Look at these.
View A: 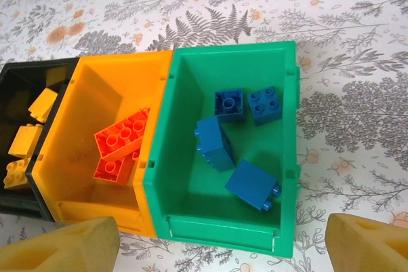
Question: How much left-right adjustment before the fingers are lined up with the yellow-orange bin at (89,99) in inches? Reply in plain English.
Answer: 5.9 inches left or so.

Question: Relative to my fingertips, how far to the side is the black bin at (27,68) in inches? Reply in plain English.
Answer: Probably 9.4 inches left.

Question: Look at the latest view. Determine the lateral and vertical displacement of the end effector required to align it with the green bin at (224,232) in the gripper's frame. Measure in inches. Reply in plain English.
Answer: Jog 0.1 inches right and 4.0 inches down.

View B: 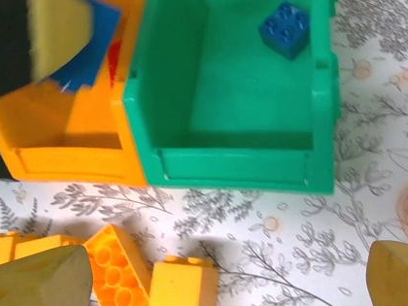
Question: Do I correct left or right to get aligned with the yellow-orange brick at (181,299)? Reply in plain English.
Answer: I'm going with left.

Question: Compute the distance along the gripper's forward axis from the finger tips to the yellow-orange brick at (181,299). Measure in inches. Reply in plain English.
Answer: 3.2 inches or so.

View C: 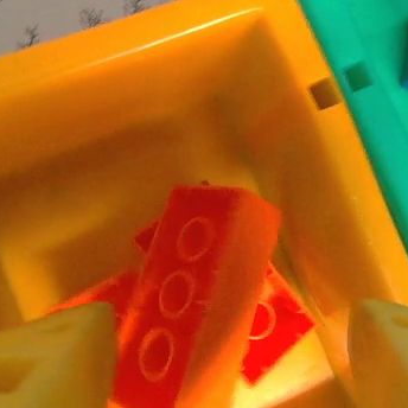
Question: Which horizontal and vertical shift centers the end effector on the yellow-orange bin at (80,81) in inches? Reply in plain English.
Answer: 1.4 inches left and 1.6 inches up, roughly.

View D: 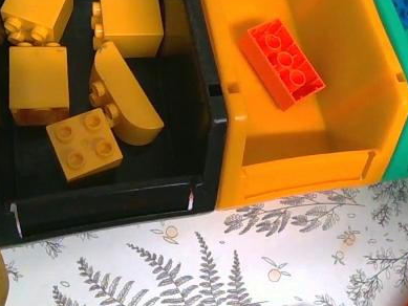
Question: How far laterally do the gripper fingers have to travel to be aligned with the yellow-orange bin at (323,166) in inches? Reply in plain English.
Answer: Roughly 2.9 inches right for the yellow-orange bin at (323,166).

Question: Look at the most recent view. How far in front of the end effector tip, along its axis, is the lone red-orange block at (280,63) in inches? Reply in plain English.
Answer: Around 8.8 inches to go.

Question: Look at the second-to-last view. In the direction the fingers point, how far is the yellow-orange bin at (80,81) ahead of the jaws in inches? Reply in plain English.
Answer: Approx. 1.4 inches.

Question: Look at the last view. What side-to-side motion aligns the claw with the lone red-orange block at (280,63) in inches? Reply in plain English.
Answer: That's 2.3 inches right.

